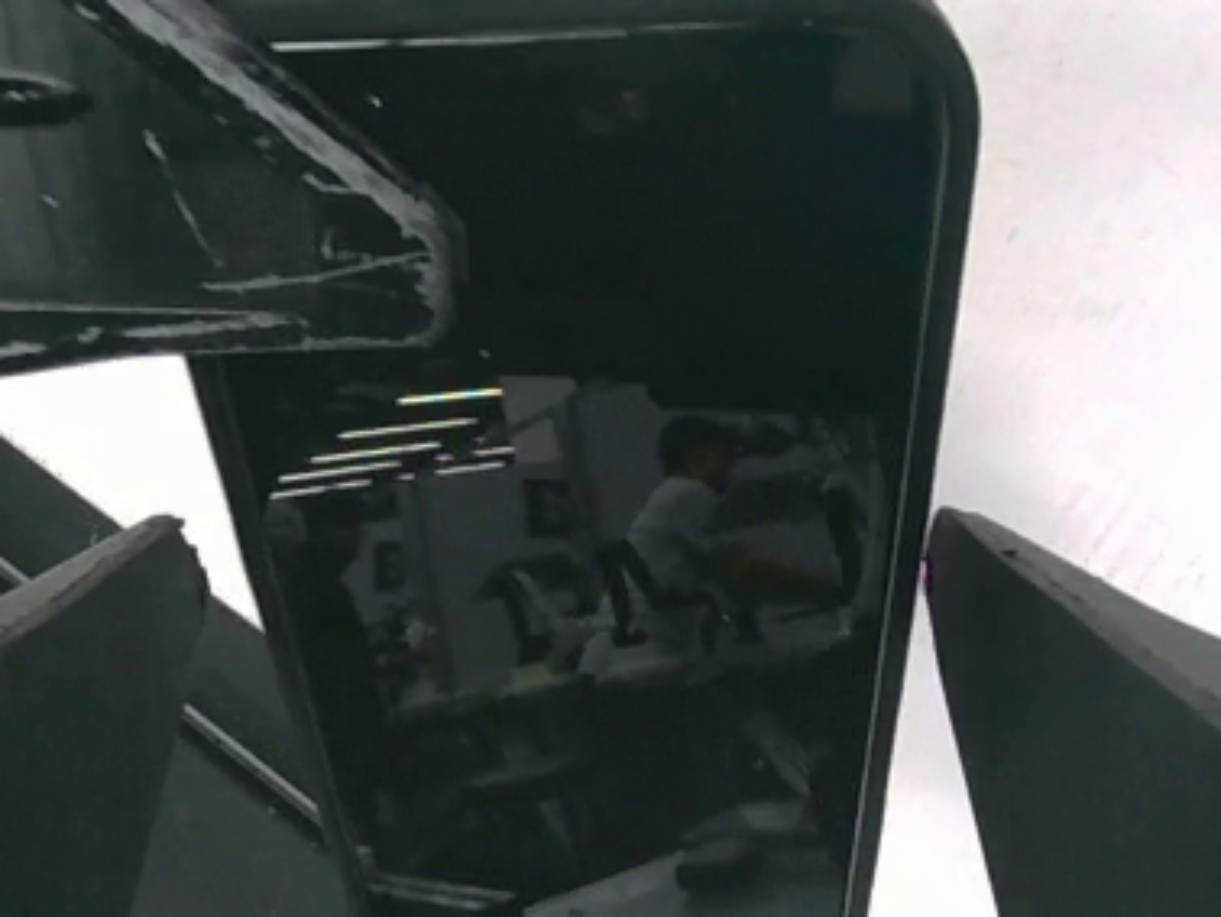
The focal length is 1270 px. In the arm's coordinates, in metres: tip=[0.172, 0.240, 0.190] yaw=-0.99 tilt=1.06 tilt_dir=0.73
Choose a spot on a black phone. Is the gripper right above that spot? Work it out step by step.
Black phone: pixel (646, 487)
Going straight down, the gripper lands at: (561, 541)
Error right in the picture ~ 0.013 m
Error up in the picture ~ 0.005 m
Picture right, in the arm's axes = (cos(yaw), sin(yaw)) = (cos(-0.99), sin(-0.99)) = (0.549, -0.836)
Picture up, in the arm's axes = (-sin(yaw), cos(yaw)) = (0.836, 0.549)
Move = error right * picture right + error up * picture up = 0.013 * (0.549, -0.836) + 0.005 * (0.836, 0.549) = (0.011, -0.008) m
New position = tip + move = (0.172, 0.240) + (0.011, -0.008) = (0.183, 0.232) m
Length of the move = sqrt(0.011**2 + (-0.008)**2) = 0.014 m
Lined up (within 0.02 m)? 0.014 < 0.02, so yes
